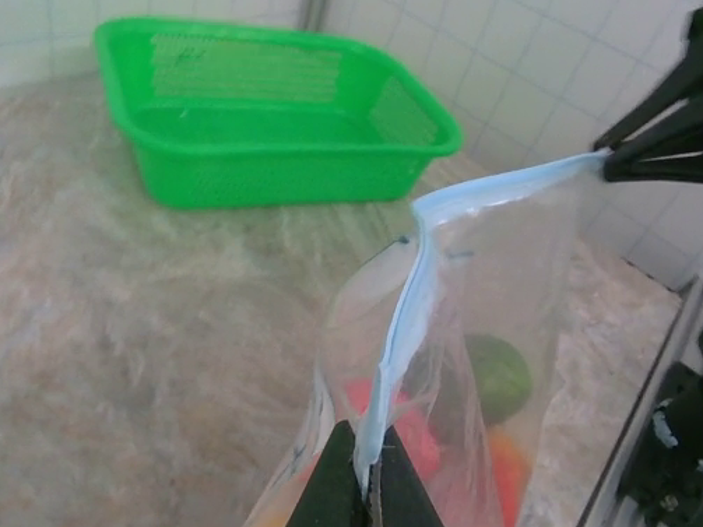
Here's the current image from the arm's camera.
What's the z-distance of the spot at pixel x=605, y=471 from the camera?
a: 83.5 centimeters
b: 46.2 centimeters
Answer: b
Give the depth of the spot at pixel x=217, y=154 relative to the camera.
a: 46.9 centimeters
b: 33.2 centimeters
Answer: a
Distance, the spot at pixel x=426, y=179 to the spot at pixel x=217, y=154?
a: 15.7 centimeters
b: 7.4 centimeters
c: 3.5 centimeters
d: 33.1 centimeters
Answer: d
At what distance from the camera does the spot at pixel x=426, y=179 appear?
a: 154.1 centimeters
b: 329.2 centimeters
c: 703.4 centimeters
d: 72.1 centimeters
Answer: d
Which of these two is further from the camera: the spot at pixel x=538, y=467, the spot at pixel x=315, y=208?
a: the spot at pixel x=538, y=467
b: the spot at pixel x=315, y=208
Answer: b
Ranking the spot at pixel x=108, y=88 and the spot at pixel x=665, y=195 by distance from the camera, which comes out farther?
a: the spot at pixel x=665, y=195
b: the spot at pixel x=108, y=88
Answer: a
